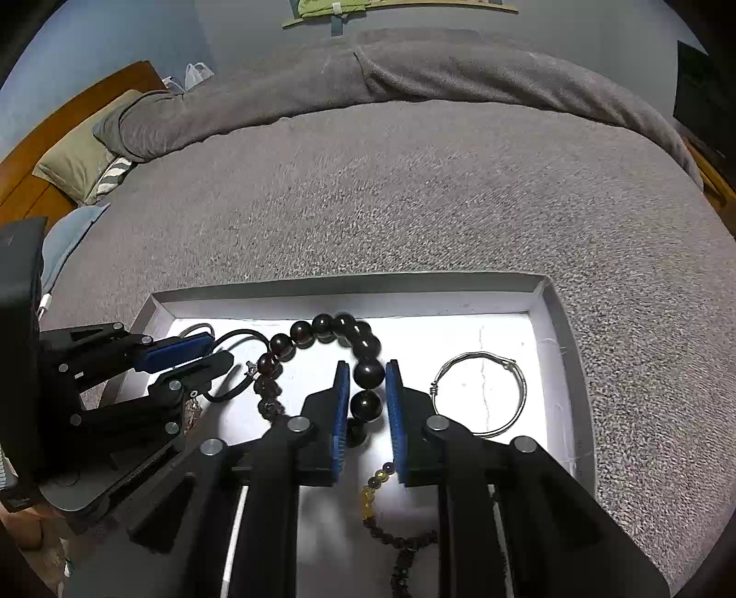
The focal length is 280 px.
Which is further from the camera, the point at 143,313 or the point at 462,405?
the point at 143,313

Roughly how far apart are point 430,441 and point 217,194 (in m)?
0.415

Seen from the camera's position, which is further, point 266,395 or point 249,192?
point 249,192

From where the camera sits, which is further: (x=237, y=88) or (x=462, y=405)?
(x=237, y=88)

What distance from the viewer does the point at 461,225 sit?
0.213 metres

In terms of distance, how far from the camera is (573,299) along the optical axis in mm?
152

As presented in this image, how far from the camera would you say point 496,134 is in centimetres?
30.4

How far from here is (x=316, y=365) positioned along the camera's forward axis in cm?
16.5

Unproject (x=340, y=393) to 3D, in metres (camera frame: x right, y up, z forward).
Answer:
(-0.008, -0.033, 0.097)

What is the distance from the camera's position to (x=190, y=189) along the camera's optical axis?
1.316 ft

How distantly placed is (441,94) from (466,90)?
0.161 ft

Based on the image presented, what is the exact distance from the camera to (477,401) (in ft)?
0.431

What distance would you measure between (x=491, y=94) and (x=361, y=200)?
39.2cm

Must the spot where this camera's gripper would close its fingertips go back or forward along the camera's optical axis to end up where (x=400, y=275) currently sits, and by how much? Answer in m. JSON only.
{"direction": "forward", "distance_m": 0.020}

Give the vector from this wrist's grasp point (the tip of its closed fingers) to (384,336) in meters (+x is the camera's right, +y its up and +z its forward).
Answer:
(0.011, 0.016, 0.036)

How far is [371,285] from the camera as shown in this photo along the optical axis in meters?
0.157

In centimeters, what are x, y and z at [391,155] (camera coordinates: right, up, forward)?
(3.2, 17.2, 30.2)

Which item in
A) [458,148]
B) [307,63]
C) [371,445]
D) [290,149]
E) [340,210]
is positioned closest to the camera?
[371,445]

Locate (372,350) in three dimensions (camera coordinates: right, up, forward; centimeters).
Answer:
(0.4, -2.7, 15.2)

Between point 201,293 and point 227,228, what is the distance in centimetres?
13.2

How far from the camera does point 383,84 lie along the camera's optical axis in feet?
1.398

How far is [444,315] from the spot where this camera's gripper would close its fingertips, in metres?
0.064

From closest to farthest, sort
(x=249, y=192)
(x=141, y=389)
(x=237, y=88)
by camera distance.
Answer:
(x=141, y=389) → (x=249, y=192) → (x=237, y=88)

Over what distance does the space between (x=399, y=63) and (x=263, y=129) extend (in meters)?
0.312

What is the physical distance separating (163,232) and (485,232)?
1.371 feet

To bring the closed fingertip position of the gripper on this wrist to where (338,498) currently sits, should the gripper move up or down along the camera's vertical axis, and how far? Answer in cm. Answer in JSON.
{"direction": "down", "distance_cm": 6.2}

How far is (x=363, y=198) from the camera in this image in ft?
0.847
